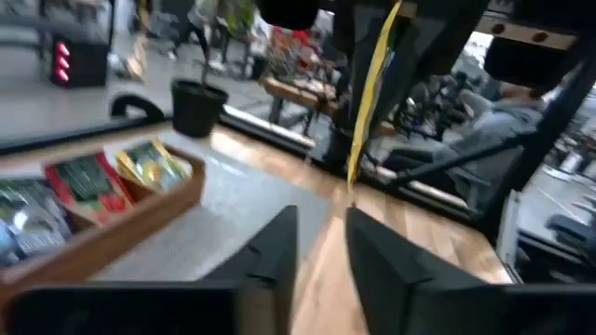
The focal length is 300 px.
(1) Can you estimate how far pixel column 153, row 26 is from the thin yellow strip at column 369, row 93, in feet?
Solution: Approximately 18.6 ft.
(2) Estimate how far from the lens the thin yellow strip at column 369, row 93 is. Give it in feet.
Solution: That's 0.4 ft.
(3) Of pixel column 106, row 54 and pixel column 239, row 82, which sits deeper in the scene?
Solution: Pixel column 239, row 82, I'd say.
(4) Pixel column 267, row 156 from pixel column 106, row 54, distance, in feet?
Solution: I get 11.7 ft.
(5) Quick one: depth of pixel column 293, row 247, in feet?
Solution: Depth: 0.3 ft.
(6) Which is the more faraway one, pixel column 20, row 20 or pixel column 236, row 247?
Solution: It's pixel column 20, row 20.
